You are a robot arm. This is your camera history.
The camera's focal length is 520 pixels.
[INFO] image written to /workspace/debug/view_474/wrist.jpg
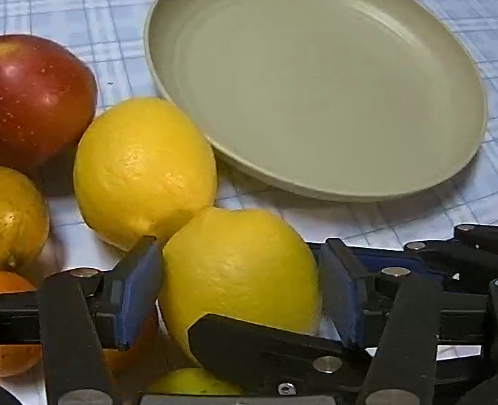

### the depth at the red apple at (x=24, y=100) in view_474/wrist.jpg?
Seen from the camera, the red apple at (x=24, y=100) in view_474/wrist.jpg lies at a depth of 19.2 cm.

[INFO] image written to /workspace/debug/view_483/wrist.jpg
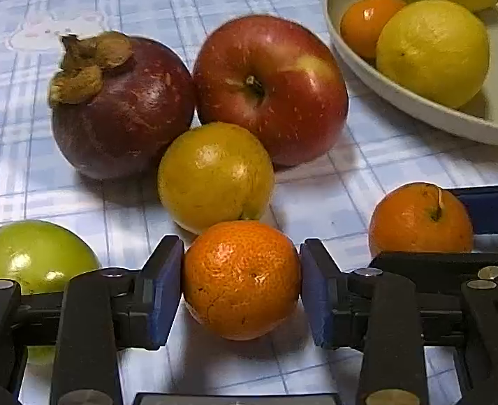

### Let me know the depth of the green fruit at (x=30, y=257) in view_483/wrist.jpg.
In camera coordinates, the green fruit at (x=30, y=257) in view_483/wrist.jpg has a depth of 15.2 cm.

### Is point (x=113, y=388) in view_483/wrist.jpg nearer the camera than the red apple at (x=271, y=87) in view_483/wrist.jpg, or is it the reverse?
In the depth comparison of point (x=113, y=388) in view_483/wrist.jpg and the red apple at (x=271, y=87) in view_483/wrist.jpg, the closer one is point (x=113, y=388) in view_483/wrist.jpg.

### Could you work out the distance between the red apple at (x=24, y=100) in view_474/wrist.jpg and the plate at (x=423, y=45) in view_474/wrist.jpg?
A straight line from the red apple at (x=24, y=100) in view_474/wrist.jpg to the plate at (x=423, y=45) in view_474/wrist.jpg would be 25.2 cm long.

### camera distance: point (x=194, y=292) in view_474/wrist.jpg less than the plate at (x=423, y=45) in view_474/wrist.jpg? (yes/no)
yes

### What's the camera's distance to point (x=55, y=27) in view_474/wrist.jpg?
The camera is separated from point (x=55, y=27) in view_474/wrist.jpg by 28.6 cm.

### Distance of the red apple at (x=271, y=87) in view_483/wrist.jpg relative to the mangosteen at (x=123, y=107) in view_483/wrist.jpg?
Taking depth into account, the mangosteen at (x=123, y=107) in view_483/wrist.jpg and the red apple at (x=271, y=87) in view_483/wrist.jpg are 5.8 cm apart.

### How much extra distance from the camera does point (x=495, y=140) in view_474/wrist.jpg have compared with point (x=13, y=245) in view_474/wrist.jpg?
From the viewpoint, point (x=495, y=140) in view_474/wrist.jpg is farther than point (x=13, y=245) in view_474/wrist.jpg by approximately 12.4 cm.

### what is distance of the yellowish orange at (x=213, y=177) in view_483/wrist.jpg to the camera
The yellowish orange at (x=213, y=177) in view_483/wrist.jpg lies at roughly 18.4 cm from the camera.

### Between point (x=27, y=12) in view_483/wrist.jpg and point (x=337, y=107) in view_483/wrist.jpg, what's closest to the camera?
For point (x=27, y=12) in view_483/wrist.jpg versus point (x=337, y=107) in view_483/wrist.jpg, closer to the camera is point (x=337, y=107) in view_483/wrist.jpg.

